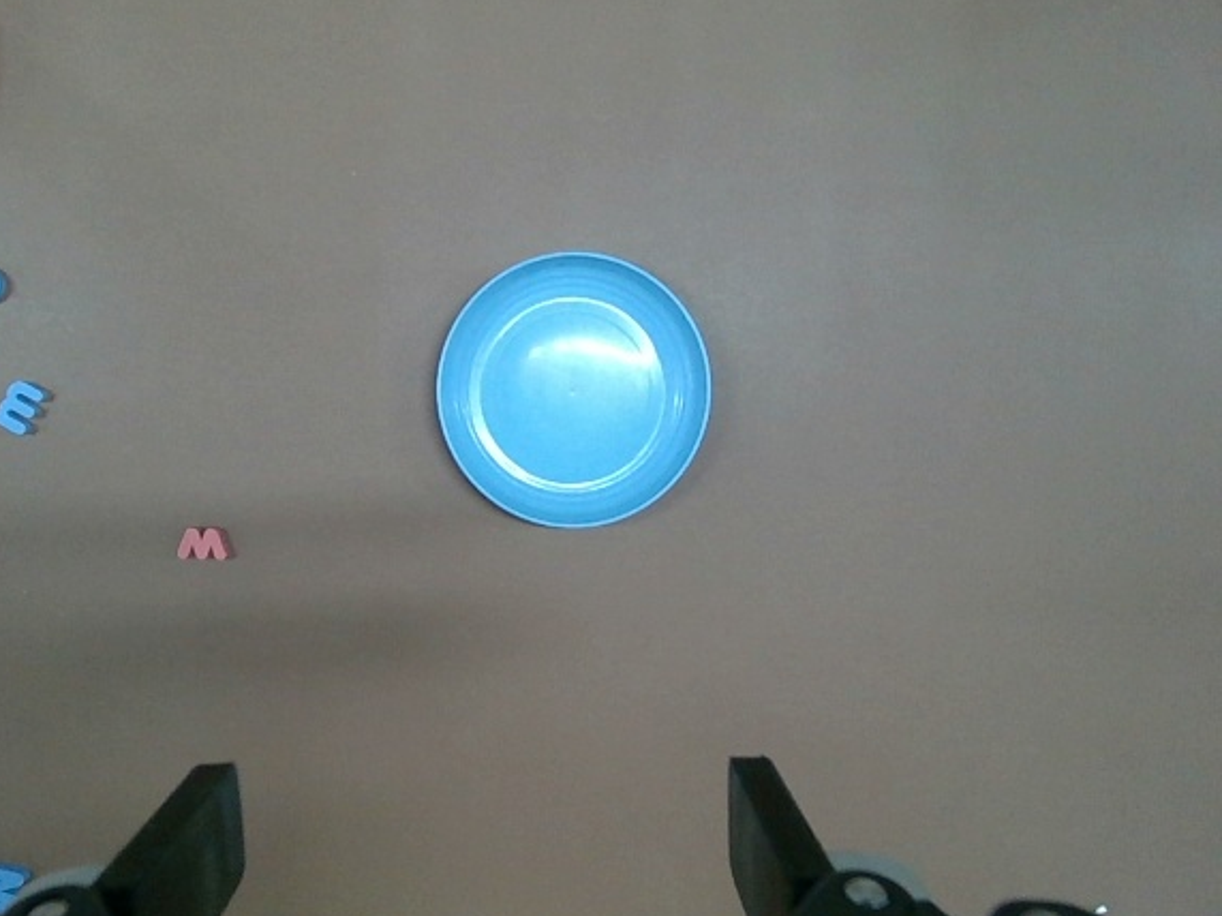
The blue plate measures 19.6 cm across.
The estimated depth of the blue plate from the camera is 61.3 cm.
